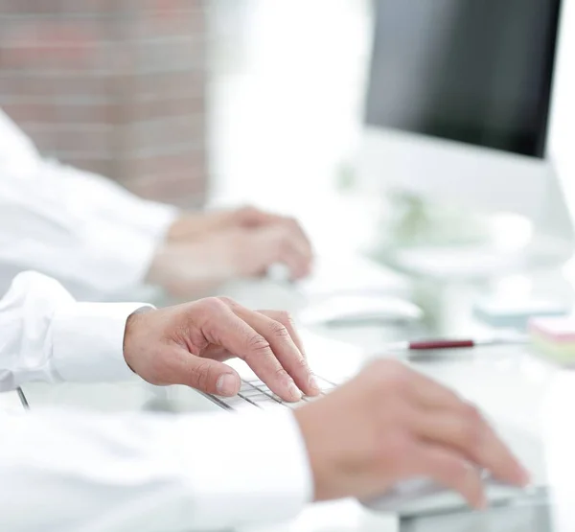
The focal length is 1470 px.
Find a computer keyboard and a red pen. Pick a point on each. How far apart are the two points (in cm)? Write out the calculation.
Computer keyboard: at (265, 396), depth: about 112.2 cm
Red pen: at (454, 343), depth: about 134.4 cm
Gap across the image: about 17.2 cm
Depth gap = 134.4 - 112.2 = 22.2 cm
Total distance = sqrt(gap across the image^2 + depth gap^2) = sqrt(17.2^2 + 22.2^2) = 28.1 cm
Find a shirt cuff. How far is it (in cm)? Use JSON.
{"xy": [91, 341], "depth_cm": 127.0}
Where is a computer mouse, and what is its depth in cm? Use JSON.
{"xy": [449, 499], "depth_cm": 94.4}
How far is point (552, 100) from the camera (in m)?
1.48
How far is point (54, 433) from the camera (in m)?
0.95
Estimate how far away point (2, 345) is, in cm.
129.6
